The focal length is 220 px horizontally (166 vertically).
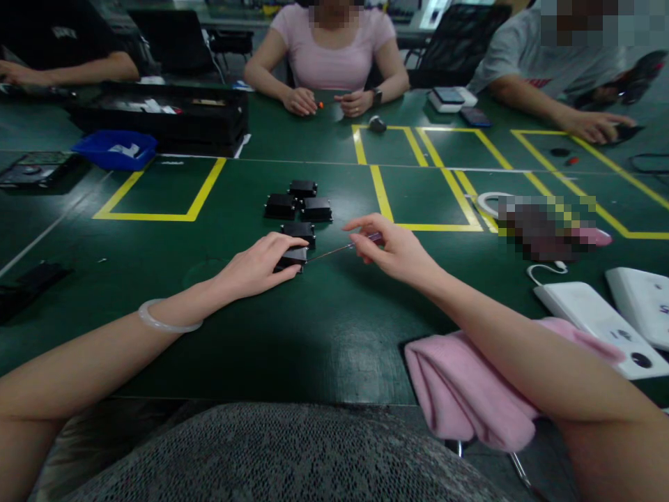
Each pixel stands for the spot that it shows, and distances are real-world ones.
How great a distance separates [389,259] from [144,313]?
0.278m

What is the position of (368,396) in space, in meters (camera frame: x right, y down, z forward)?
(0.039, 0.227, 0.252)

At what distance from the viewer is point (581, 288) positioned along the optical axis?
0.342 meters

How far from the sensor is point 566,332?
0.282m

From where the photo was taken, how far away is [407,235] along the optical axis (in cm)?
25.3

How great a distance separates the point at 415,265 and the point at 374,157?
0.477 meters

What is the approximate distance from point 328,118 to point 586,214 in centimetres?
72.4

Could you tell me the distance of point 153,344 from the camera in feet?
0.691

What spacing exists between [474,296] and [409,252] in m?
0.088

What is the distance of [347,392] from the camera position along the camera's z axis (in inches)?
9.84

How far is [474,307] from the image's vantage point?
236 mm

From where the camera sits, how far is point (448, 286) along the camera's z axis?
0.791ft

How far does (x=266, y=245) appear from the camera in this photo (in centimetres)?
28.7

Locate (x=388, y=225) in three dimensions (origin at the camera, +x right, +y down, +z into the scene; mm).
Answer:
(58, -36, 251)

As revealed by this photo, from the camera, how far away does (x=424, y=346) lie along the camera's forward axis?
0.259 meters

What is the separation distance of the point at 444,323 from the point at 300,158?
0.554m

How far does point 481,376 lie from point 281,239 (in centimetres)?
30.2

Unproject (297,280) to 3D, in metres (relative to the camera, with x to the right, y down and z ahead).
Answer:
(-0.056, 0.058, 0.320)
